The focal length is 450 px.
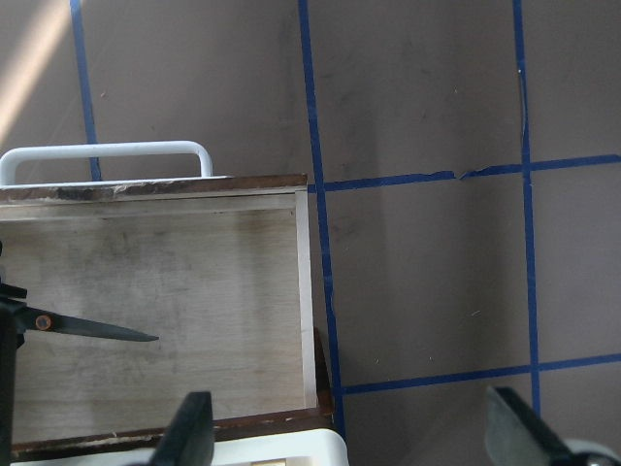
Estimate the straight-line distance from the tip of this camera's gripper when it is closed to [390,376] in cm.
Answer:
38.0

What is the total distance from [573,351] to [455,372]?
0.463ft

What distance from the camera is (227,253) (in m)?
0.384

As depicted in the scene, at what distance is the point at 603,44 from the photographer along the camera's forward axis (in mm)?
489

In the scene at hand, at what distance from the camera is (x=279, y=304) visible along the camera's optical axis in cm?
38.5

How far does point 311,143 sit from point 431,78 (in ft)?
0.480

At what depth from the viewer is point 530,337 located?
0.519m

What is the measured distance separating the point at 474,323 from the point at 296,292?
0.244 m

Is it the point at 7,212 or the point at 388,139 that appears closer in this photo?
the point at 7,212

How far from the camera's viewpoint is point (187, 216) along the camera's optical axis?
1.256 feet

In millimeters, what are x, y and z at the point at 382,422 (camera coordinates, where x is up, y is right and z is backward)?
(-218, 82, -523)

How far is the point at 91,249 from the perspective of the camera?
1.243ft

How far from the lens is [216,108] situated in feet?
1.576

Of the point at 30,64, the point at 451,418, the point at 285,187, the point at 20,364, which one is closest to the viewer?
the point at 285,187

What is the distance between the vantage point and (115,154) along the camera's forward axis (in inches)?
13.79

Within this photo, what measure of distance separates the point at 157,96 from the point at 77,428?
327 mm

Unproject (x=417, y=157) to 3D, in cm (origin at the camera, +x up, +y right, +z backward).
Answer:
(8.4, 11.6, -49.4)

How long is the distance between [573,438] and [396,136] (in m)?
0.414

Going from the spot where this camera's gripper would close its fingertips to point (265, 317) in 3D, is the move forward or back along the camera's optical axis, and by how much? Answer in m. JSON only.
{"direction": "forward", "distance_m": 0.224}

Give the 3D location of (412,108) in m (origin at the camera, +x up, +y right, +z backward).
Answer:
(0.137, 0.109, -0.488)

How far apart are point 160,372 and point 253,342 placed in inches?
3.23

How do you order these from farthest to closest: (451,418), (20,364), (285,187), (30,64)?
(451,418) > (30,64) > (20,364) > (285,187)

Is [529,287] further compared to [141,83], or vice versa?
[529,287]

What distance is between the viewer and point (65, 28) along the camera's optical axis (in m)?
0.466

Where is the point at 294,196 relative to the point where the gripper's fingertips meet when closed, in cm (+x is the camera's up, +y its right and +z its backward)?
(8.7, -2.6, -18.5)

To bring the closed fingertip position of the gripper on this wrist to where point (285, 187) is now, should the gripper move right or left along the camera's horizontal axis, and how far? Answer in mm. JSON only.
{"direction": "left", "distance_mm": 31}

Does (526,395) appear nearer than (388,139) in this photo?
No
